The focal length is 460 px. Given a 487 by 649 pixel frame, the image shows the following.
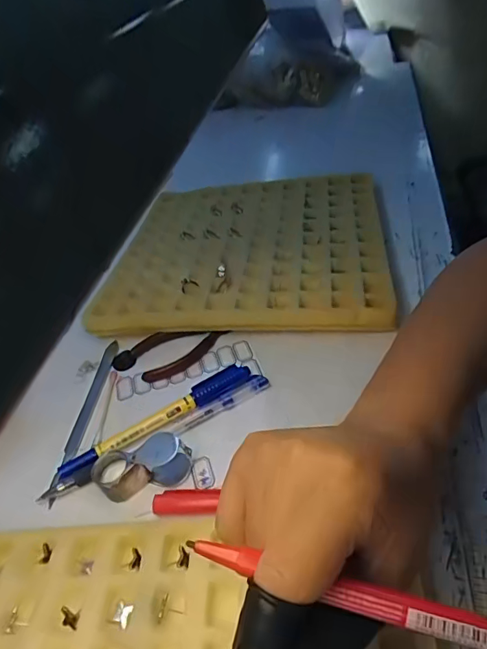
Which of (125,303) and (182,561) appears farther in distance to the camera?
(125,303)

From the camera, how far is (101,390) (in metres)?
0.36

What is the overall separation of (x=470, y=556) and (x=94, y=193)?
21.02 inches

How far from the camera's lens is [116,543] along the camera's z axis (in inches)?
9.72

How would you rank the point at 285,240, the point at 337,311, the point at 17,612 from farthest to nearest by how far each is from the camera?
the point at 285,240, the point at 337,311, the point at 17,612

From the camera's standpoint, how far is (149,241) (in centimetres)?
49.4

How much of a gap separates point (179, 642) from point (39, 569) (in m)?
0.09

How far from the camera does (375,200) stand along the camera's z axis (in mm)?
506

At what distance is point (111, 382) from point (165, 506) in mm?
125

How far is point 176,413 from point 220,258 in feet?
0.56

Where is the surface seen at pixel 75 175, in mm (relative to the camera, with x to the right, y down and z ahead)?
(-205, -181, 562)

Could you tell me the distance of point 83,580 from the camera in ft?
0.77

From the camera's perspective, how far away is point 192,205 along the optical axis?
54.1cm

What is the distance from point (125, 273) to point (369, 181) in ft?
1.00

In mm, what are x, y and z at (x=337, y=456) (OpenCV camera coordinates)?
(33, 46, 161)

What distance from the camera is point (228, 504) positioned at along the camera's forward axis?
19.5 cm

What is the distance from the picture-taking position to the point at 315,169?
3.517ft

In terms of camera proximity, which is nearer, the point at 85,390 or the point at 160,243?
the point at 85,390

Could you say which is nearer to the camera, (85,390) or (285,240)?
(85,390)

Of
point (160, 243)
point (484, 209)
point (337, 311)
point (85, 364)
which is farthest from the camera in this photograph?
point (484, 209)

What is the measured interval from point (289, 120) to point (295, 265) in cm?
56.3

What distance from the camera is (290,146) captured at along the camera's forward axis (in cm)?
93.6

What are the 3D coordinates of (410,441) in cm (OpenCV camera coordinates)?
(7.4, 5.2, 20.3)
